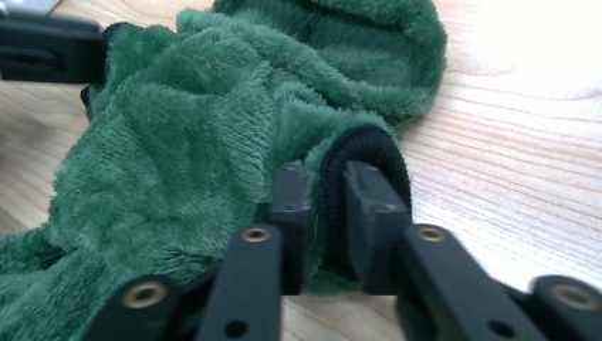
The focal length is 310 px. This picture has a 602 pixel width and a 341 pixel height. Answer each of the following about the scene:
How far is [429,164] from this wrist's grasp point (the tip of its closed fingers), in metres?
0.04

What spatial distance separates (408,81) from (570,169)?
2.51 inches

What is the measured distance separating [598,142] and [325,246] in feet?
0.35

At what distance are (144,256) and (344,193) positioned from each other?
0.213 ft

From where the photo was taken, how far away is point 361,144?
86 millimetres

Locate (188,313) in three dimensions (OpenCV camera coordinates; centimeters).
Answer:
(-2.2, 2.8, 6.1)

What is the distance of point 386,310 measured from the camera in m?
0.10

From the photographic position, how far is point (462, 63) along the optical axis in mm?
135

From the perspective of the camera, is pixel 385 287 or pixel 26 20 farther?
pixel 26 20

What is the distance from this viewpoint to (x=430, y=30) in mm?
100

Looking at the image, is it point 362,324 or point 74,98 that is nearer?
point 362,324

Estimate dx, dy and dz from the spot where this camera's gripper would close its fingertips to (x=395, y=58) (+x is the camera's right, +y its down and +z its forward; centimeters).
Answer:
(2.7, -4.9, 0.4)

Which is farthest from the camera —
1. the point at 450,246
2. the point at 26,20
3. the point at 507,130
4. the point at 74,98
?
the point at 74,98

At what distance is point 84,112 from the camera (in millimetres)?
185

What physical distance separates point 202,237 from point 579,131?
137mm

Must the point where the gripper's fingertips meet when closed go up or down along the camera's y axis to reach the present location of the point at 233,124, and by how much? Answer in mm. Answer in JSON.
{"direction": "up", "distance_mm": 21}

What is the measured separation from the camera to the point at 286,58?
0.10 metres

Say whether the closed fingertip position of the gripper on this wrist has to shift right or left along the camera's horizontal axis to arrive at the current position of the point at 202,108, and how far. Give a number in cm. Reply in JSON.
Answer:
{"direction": "left", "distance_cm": 4.1}

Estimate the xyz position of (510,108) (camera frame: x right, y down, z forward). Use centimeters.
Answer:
(8.3, -2.4, 12.1)

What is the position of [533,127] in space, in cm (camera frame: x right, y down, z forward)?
(8.8, -1.6, 11.6)

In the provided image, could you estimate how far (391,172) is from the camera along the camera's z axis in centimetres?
8.9

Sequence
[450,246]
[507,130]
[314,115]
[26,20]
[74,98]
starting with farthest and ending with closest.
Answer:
1. [74,98]
2. [26,20]
3. [507,130]
4. [314,115]
5. [450,246]

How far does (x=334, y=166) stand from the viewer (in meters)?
0.09

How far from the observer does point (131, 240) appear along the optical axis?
0.319 ft

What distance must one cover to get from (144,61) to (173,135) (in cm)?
5.5

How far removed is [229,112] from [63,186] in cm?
6.8

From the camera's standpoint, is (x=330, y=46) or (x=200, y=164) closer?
(x=200, y=164)
